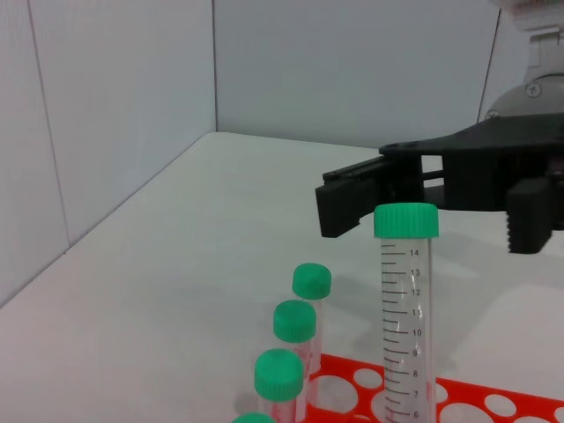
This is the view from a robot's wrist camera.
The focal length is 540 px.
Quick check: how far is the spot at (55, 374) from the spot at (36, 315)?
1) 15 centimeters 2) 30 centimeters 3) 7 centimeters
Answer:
3)
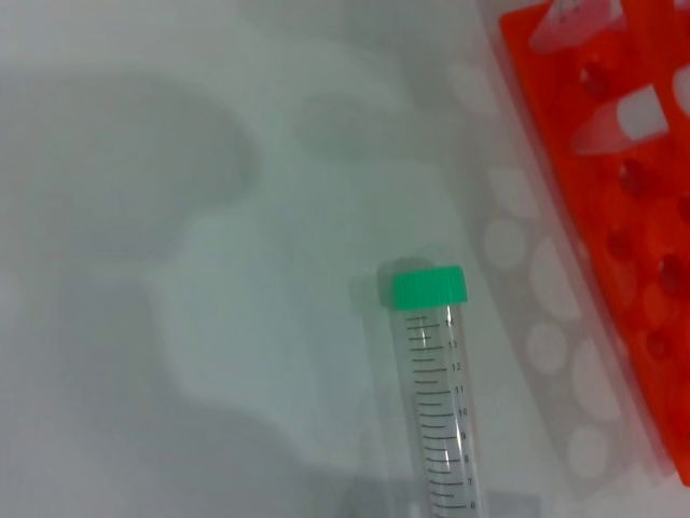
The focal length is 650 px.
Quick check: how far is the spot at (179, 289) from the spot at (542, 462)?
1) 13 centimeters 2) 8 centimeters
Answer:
1)
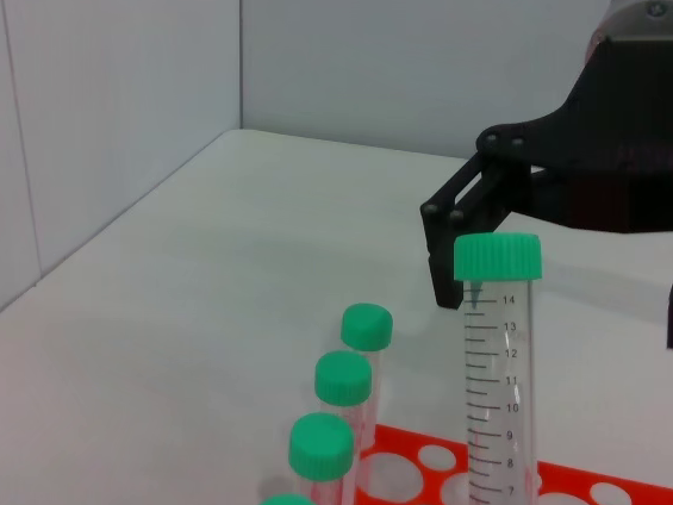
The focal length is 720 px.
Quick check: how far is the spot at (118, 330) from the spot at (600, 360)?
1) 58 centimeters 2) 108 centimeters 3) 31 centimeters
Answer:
3)
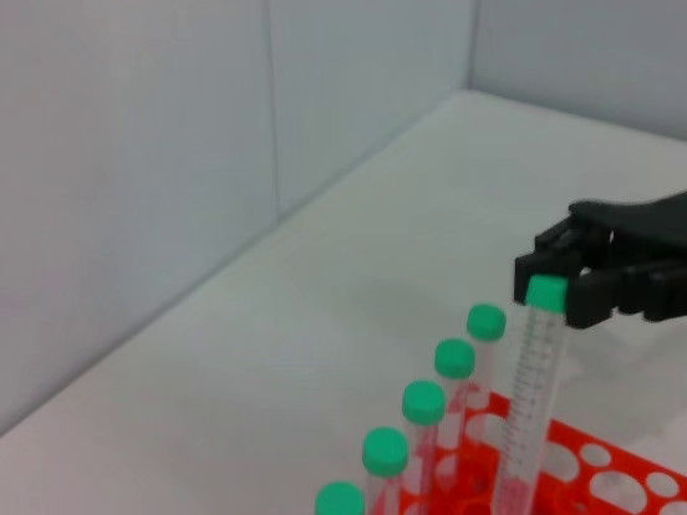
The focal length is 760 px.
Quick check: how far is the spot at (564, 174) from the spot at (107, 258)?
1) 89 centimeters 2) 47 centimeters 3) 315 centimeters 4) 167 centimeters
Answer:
2)
